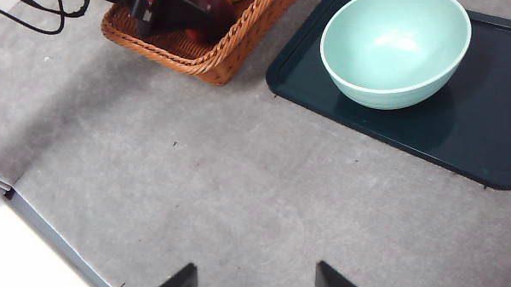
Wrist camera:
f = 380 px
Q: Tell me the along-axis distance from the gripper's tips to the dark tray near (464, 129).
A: 22.1 centimeters
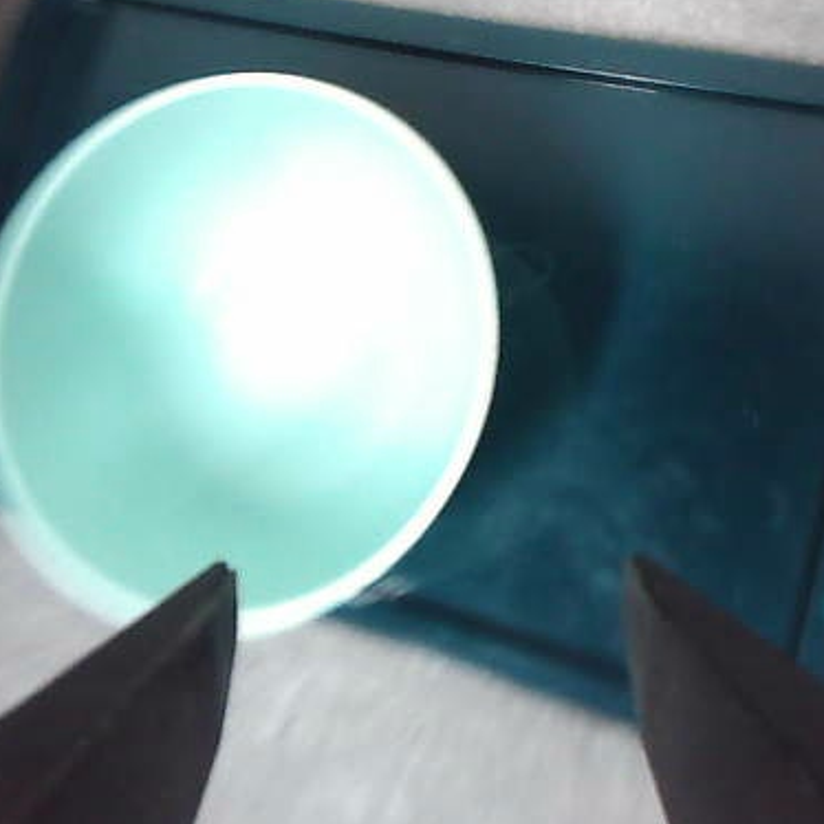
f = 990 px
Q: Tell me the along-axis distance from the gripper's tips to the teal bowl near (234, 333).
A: 15.1 centimeters
